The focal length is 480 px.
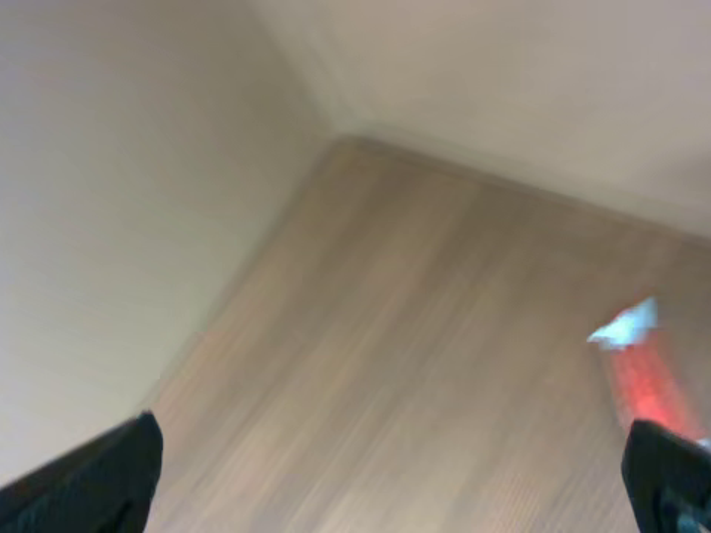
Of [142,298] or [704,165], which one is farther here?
[142,298]

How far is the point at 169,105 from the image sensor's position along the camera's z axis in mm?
442

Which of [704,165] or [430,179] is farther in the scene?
[430,179]

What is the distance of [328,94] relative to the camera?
56.4 cm

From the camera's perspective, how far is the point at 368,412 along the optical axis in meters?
0.431

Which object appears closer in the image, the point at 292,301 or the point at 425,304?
the point at 425,304

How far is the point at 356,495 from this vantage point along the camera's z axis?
0.402 m

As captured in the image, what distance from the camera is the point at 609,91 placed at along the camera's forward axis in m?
0.331

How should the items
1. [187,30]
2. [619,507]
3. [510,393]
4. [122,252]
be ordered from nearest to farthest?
[619,507] < [510,393] < [187,30] < [122,252]

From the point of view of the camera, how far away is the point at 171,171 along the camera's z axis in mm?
465

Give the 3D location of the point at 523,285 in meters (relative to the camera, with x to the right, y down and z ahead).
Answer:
(0.150, 0.017, 0.418)

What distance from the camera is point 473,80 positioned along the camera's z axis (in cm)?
40.7

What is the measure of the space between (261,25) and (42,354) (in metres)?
0.365

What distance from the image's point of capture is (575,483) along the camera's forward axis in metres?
0.333

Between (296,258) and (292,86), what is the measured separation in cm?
18.8

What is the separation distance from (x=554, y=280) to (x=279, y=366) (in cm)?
28.0

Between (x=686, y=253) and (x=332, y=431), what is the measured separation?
1.106ft

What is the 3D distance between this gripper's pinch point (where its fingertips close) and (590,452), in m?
0.311

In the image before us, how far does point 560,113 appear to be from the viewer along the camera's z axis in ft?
1.237

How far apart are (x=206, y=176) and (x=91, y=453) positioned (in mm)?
446

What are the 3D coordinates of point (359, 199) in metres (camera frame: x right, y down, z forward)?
(0.005, -0.077, 0.551)

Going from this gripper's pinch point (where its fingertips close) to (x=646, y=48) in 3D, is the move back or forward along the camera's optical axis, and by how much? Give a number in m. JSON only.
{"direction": "forward", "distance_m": 0.194}

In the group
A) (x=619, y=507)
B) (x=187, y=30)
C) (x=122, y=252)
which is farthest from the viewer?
(x=122, y=252)

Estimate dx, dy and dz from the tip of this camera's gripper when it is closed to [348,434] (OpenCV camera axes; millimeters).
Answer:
(-12, 115, 335)

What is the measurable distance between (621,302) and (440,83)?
0.250 m

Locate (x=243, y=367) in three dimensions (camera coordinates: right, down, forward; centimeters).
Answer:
(-11.6, 10.6, 51.4)

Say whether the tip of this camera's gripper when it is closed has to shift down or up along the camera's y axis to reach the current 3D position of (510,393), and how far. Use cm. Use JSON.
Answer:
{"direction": "down", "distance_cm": 6.8}
